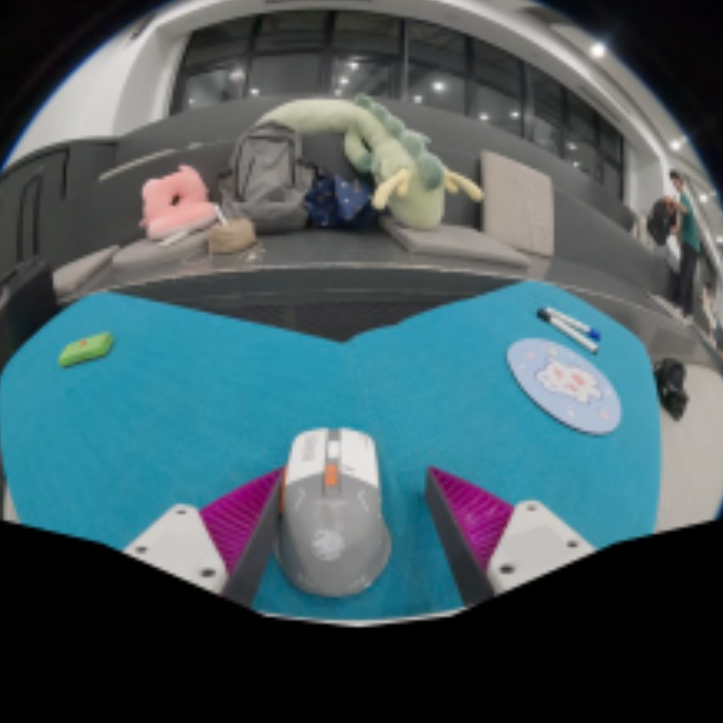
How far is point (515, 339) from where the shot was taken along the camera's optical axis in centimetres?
39.9

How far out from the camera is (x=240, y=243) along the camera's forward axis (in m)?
0.718

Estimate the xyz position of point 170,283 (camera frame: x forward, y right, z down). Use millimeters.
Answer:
(558, -449, -185)

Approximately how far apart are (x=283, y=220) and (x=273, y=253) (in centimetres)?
26.2

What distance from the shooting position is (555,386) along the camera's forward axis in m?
0.303

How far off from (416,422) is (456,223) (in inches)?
47.84

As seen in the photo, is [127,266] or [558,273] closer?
[127,266]

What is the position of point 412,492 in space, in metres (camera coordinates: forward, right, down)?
(0.194, 0.038, 0.095)

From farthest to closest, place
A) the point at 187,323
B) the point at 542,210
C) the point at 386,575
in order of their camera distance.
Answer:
1. the point at 542,210
2. the point at 187,323
3. the point at 386,575

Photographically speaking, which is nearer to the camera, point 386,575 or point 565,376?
point 386,575

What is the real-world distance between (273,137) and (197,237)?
1.492 ft

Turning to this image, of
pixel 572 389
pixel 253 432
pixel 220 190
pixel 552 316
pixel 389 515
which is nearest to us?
pixel 389 515

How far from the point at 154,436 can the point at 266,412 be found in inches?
4.47

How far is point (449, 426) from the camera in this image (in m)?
0.251

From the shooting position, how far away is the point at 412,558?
15.1cm

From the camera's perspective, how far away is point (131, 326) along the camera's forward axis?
0.366m

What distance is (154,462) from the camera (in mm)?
185

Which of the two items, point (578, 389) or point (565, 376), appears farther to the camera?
point (565, 376)

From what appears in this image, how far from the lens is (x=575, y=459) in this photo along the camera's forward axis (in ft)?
0.702

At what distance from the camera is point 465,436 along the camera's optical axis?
242mm

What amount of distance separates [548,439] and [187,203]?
122.0cm

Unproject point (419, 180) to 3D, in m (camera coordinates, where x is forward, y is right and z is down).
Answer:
(0.767, 0.182, -0.565)

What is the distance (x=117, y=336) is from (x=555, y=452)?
1.973 feet
